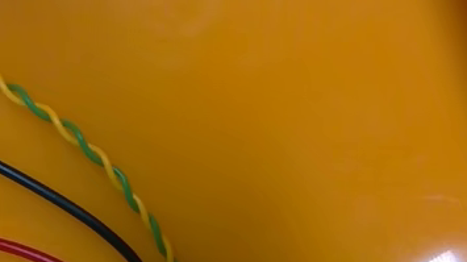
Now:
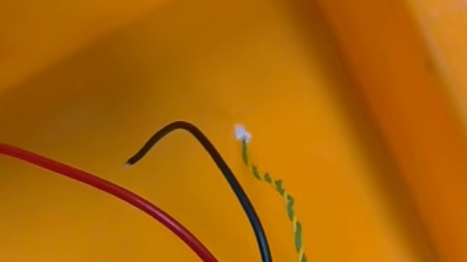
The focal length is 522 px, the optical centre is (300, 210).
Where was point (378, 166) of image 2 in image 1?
out of view
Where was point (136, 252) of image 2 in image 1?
[13, 204]
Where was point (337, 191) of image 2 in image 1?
[416, 96]
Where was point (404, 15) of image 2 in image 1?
out of view
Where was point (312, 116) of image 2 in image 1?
out of view
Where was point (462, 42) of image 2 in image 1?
out of view
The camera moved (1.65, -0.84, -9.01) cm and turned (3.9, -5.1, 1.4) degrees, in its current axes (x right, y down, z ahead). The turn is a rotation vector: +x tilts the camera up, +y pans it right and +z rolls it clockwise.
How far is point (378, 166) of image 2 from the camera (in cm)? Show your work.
In image 1: out of view, so can't triangulate
Estimated depth ≈ 18.6 cm
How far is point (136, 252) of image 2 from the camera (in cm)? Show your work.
In image 1: (13, 204)
Lens distortion: small
Corrected for the turn = (13, 204) rotated by (-3.9, 5.1, -1.4) degrees = (71, 245)
Shift in x = 71 - 136 = -65 px
Pixels from centre = 71 - 300 = -229 px
Depth = (focal length * move right - pixels from centre * move ahead) / shift = (522 * 1.65 - (-229) * (-9.01)) / (-65) = (861.3 - 2063.29) / (-65) = -1201.99 / (-65) = 18.5 cm
